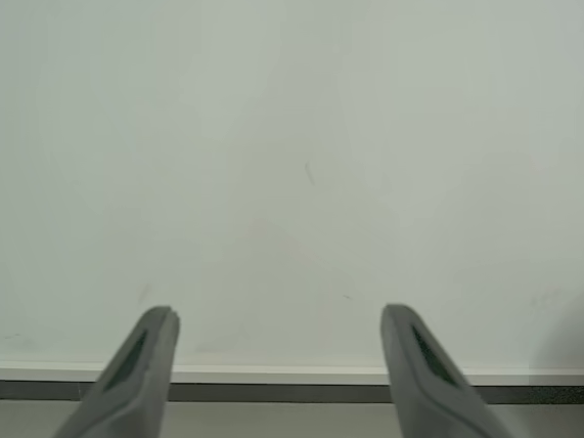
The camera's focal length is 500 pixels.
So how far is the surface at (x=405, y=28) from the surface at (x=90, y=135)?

361 mm.

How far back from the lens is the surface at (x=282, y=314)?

692 mm.

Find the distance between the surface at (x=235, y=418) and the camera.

716 mm.

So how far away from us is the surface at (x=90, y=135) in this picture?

563 mm.

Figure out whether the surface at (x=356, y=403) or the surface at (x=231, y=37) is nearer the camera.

The surface at (x=231, y=37).

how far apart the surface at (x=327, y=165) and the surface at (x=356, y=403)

398 mm.

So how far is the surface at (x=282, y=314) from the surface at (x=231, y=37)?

360 mm.

